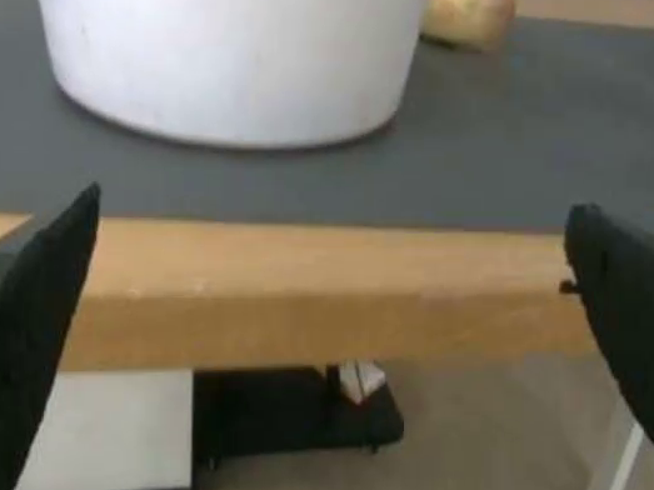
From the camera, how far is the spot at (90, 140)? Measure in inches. About 10.4 inches
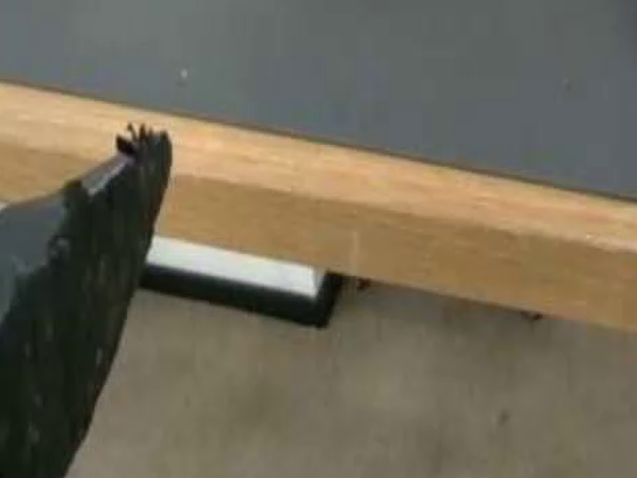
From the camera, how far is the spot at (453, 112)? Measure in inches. About 8.8 inches
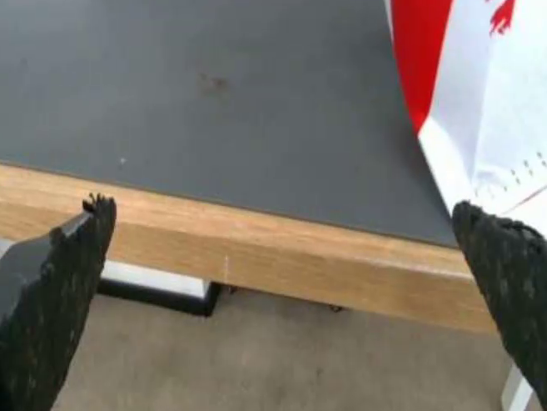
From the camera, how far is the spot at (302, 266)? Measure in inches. About 7.5 inches
